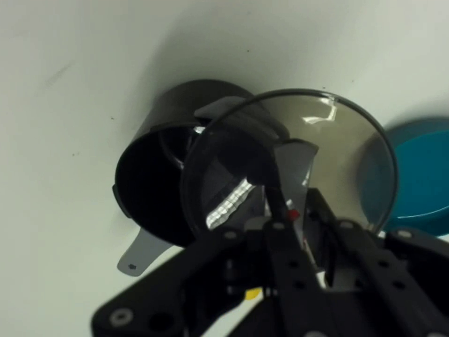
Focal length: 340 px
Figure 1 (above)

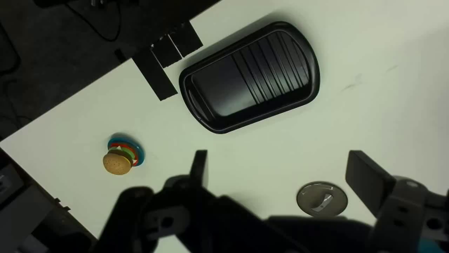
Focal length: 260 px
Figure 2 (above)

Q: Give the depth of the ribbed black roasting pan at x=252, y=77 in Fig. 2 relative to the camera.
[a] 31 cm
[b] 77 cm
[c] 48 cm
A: [c] 48 cm
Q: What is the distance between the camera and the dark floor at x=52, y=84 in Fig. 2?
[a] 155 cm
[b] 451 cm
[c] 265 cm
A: [a] 155 cm
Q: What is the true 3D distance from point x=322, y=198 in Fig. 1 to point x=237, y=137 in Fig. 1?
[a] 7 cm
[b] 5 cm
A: [b] 5 cm
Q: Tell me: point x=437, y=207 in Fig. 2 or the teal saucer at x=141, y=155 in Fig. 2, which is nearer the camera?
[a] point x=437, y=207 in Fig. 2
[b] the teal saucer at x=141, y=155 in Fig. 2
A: [a] point x=437, y=207 in Fig. 2
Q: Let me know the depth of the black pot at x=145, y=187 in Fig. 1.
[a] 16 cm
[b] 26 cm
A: [b] 26 cm
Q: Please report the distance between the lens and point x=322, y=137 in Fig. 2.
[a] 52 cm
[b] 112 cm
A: [a] 52 cm
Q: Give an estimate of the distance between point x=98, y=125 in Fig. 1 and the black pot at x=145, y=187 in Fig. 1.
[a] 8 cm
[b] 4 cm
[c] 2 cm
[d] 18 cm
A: [a] 8 cm
